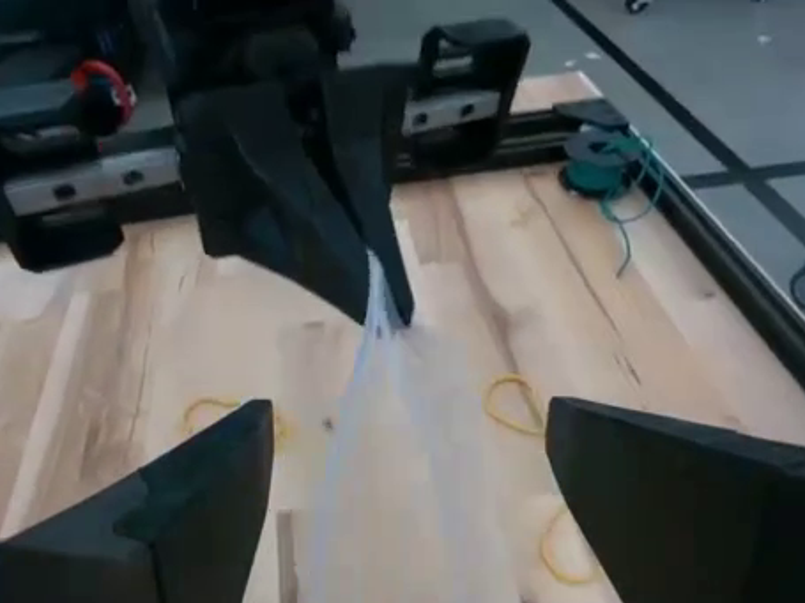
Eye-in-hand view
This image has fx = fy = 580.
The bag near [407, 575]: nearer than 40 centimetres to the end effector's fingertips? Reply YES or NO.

YES

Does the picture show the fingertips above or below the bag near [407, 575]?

above

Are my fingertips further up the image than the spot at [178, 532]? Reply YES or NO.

YES

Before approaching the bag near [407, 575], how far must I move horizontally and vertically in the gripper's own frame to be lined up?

right by 1.8 centimetres, down by 19.3 centimetres

